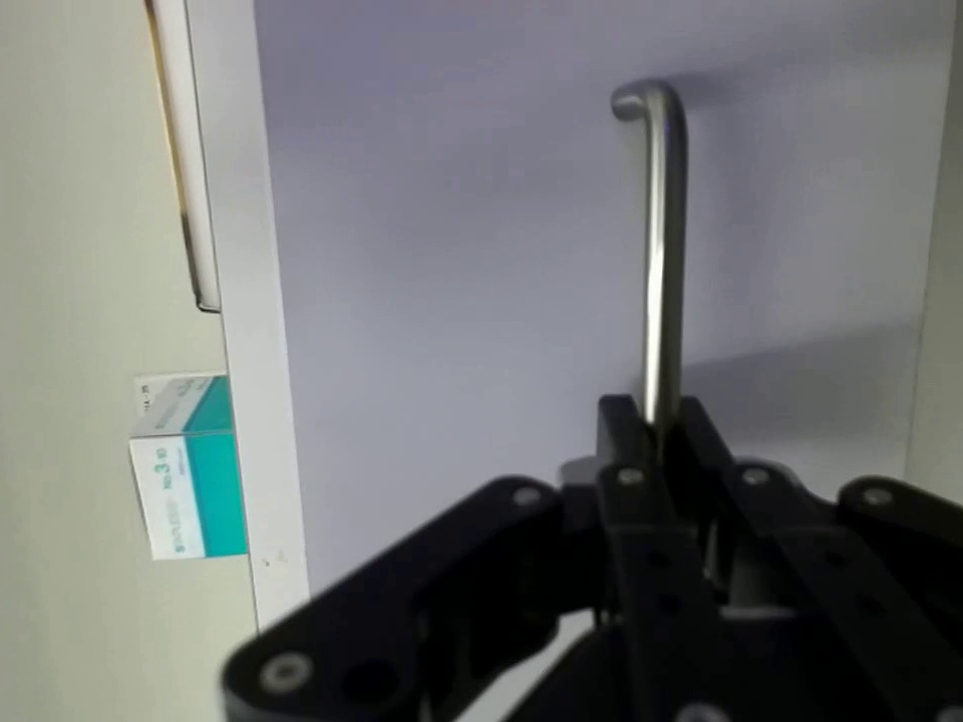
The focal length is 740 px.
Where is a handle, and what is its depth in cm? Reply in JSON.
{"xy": [644, 101], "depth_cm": 15.8}
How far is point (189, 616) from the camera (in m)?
1.004
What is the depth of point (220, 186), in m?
0.299
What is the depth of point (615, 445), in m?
0.144
